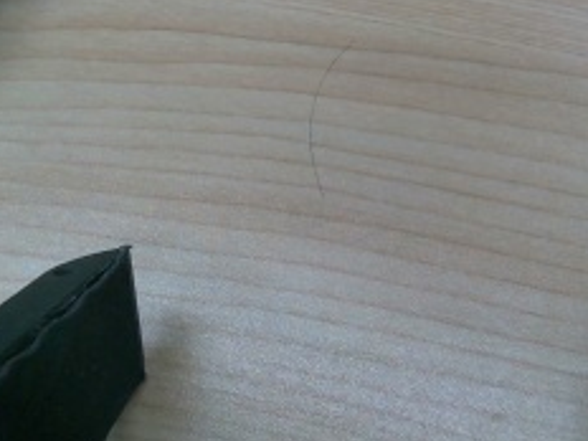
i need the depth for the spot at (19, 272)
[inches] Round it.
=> 4 inches
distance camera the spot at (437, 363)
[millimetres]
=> 92 millimetres
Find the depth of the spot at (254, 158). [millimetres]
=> 116 millimetres
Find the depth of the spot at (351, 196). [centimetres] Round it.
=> 11 centimetres
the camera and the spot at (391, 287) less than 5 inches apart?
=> yes
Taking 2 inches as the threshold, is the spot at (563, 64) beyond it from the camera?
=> yes
